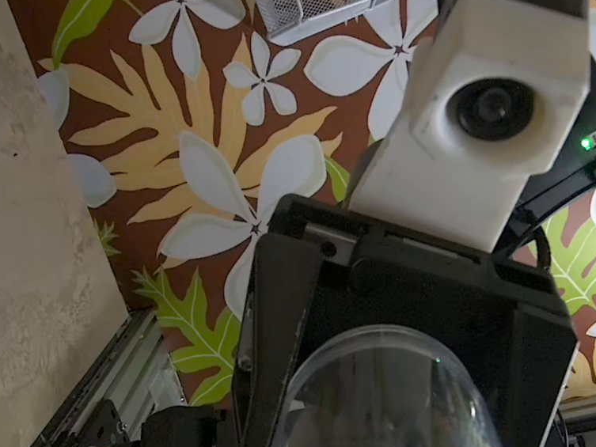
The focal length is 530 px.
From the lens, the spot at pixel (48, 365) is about 19.9 in away.
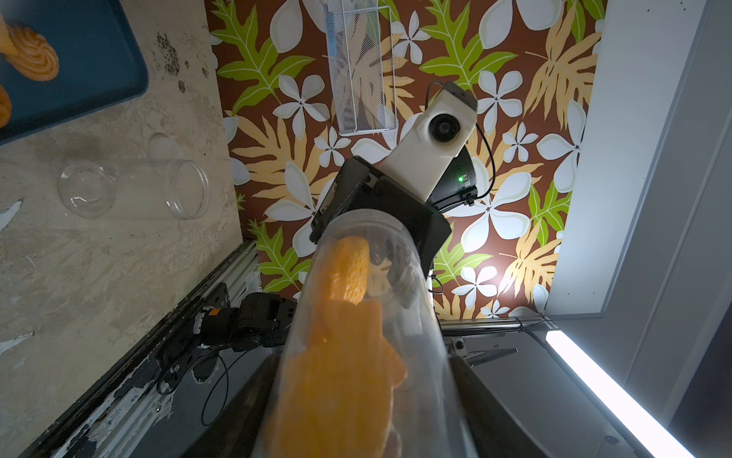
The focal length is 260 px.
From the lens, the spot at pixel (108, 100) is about 12.1 in away.
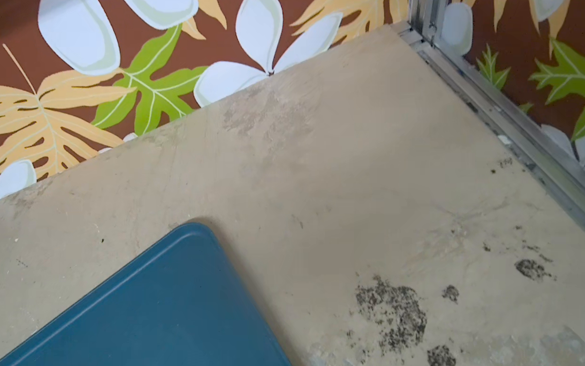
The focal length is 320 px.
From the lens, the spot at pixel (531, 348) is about 9.4 in away.
